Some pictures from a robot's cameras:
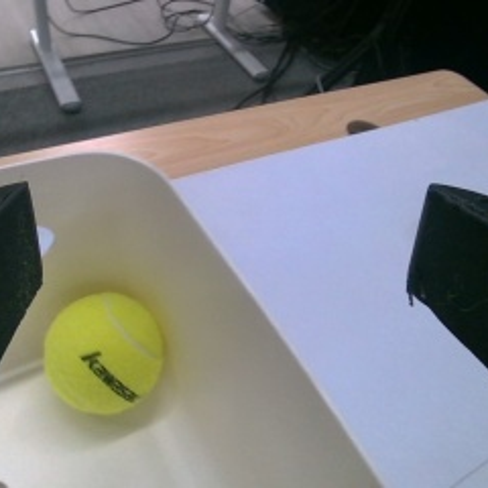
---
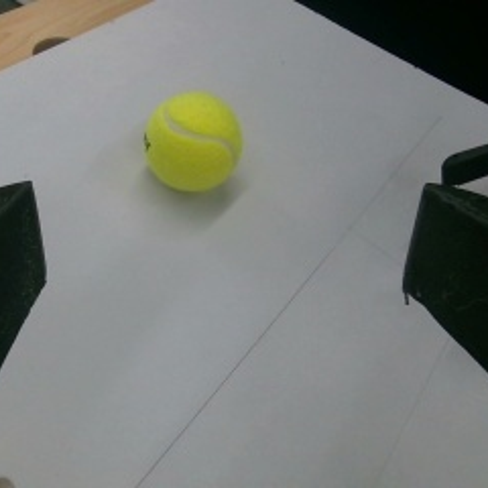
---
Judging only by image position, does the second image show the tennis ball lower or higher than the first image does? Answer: higher
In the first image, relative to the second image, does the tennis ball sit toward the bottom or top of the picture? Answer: bottom
